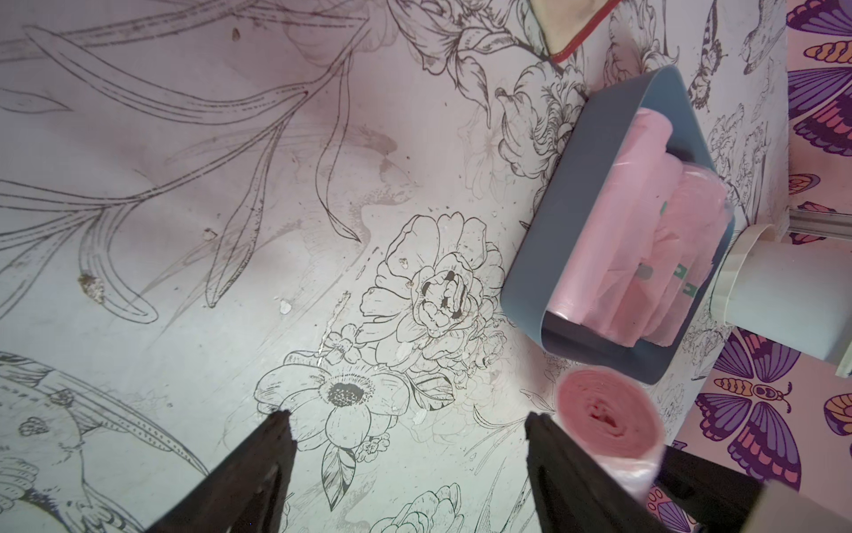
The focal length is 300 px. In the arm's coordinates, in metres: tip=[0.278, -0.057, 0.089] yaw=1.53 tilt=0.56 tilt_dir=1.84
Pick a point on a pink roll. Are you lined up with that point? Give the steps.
Pink roll: at (608, 415)
Where the gripper would land: (337, 321)
Gap right in the picture ≈ 0.131 m
Gap up in the picture ≈ -0.058 m
Picture right, in the arm's axes = (cos(yaw), sin(yaw)) = (cos(1.53), sin(1.53)) = (0.041, 0.999)
Picture up, in the arm's axes = (-sin(yaw), cos(yaw)) = (-0.999, 0.041)
Move = gap right · picture right + gap up · picture up = 0.131 · (0.041, 0.999) + (-0.058) · (-0.999, 0.041) = (0.063, 0.128) m
Target = tip + move = (0.278, -0.057) + (0.063, 0.128) = (0.341, 0.071) m
Distance to move = √(0.063² + 0.128²) = 0.143 m
Lined up (within 0.02 m)? 0.143 ≥ 0.02, so no
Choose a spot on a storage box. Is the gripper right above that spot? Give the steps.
Storage box: at (537, 254)
Where the gripper would land: (337, 321)
Gap right in the picture ≈ 0.133 m
Gap up in the picture ≈ 0.019 m
Picture right, in the arm's axes = (cos(yaw), sin(yaw)) = (cos(1.53), sin(1.53)) = (0.041, 0.999)
Picture up, in the arm's axes = (-sin(yaw), cos(yaw)) = (-0.999, 0.041)
Move = gap right · picture right + gap up · picture up = 0.133 · (0.041, 0.999) + 0.019 · (-0.999, 0.041) = (-0.014, 0.134) m
Target = tip + move = (0.278, -0.057) + (-0.014, 0.134) = (0.264, 0.077) m
Distance to move = √((-0.014)² + 0.134²) = 0.135 m
Lined up (within 0.02 m)? 0.135 ≥ 0.02, so no
